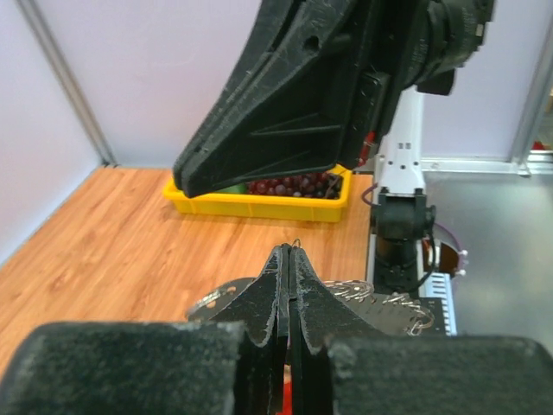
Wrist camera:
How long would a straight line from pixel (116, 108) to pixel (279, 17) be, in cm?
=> 90.0 cm
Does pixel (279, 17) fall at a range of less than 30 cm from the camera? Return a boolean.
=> True
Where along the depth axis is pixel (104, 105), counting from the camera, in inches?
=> 37.3 in
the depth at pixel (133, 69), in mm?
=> 868 mm
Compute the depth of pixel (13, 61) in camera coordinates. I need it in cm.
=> 78.6 cm
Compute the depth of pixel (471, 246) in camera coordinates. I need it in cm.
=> 62.2 cm
